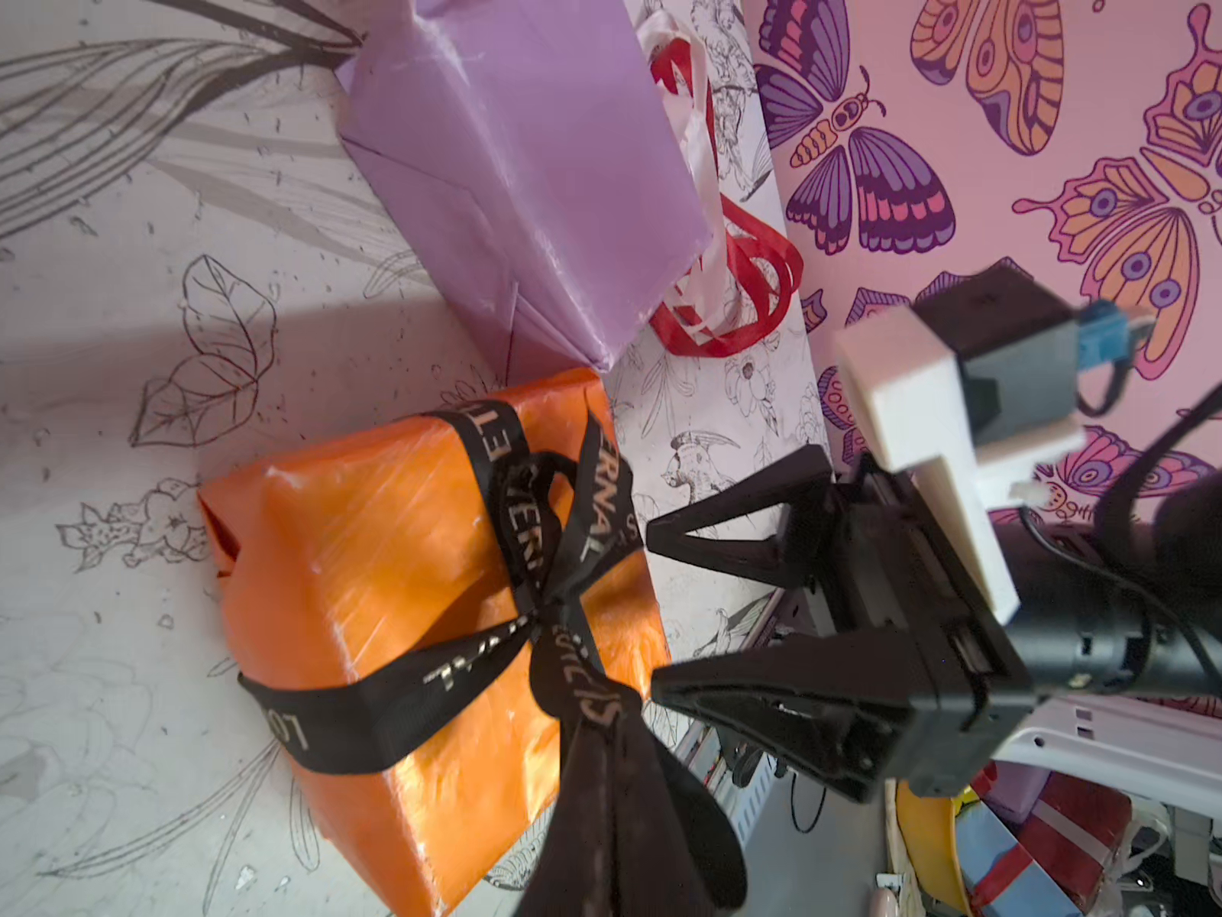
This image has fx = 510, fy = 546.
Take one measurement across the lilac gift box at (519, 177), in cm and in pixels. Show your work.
True size ≈ 14.3 cm
Opposite edges: (397, 225), (667, 121)
Size in the image = √((667 − 397)² + (225 − 121)²) = 289 px
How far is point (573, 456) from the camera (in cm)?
20.0
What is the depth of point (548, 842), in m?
0.066
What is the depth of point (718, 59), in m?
0.492
